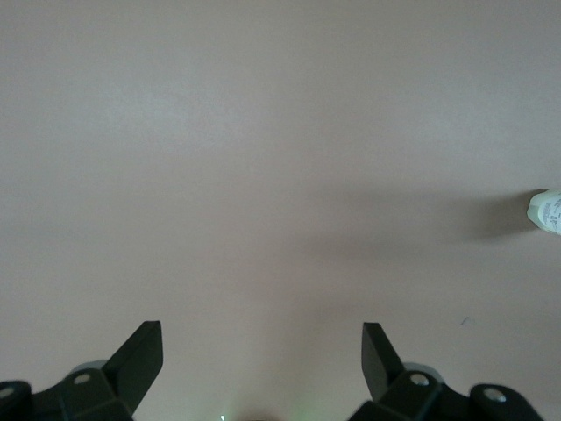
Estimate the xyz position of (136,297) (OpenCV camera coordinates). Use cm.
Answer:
(-28.1, 15.9, 64.5)

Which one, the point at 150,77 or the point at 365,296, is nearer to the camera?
the point at 150,77

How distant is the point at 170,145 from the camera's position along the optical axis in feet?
1.931

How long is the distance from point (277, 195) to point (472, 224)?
1.189 ft

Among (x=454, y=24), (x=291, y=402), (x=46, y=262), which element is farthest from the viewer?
(x=291, y=402)

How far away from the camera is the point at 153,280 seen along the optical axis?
0.638 metres

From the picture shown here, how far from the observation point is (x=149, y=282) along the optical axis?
63.9 centimetres

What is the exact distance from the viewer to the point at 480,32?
0.554m

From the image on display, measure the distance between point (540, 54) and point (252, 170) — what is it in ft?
1.704

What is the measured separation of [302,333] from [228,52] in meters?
0.527

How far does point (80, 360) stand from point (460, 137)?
835mm

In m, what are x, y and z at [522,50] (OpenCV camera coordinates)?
(0.398, -0.272, 0.560)

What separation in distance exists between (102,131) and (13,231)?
0.843 ft

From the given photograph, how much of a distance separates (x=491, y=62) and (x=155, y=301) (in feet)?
2.397

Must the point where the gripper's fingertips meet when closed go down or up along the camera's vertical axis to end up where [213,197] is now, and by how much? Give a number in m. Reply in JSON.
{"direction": "up", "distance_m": 0.092}

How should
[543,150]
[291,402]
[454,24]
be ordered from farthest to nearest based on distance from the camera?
[291,402], [543,150], [454,24]

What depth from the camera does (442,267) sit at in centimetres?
63.5

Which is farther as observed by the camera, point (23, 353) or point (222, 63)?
point (23, 353)

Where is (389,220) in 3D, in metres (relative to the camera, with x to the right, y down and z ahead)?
(0.193, 0.011, 0.617)

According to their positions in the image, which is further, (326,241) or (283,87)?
(326,241)

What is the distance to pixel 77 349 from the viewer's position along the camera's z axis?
0.667 meters

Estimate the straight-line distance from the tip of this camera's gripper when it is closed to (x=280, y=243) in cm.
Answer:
46.0

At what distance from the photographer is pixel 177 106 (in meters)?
0.575

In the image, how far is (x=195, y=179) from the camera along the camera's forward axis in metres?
0.600

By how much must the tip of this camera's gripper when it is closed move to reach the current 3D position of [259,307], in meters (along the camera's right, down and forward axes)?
(-0.035, 0.116, 0.486)

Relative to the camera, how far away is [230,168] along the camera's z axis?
597mm

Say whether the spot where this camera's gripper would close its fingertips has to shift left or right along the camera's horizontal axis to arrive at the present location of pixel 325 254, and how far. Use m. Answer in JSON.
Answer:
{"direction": "right", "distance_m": 0.089}
